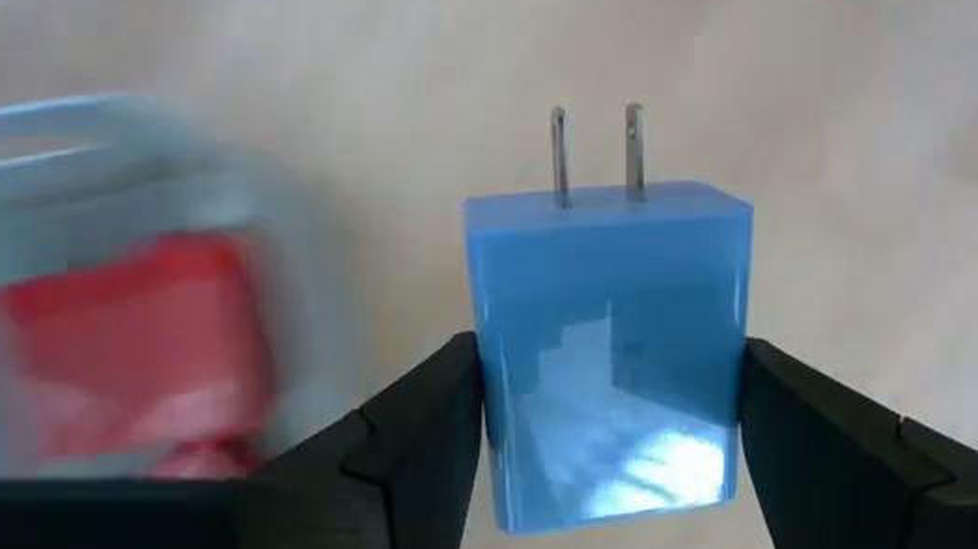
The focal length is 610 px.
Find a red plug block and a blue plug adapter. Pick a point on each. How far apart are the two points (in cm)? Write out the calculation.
Red plug block: at (137, 333), depth ≈ 16.8 cm
Blue plug adapter: at (609, 264), depth ≈ 9.2 cm
Offset across the image ≈ 12.7 cm
Depth offset = 16.8 − 9.2 = 7.6 cm
Straight-line distance = √(offset across the image² + depth offset²) = √(12.7² + 7.6²) = 14.8 cm
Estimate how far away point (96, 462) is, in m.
0.199
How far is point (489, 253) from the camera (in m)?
0.090
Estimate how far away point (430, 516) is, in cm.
7.5
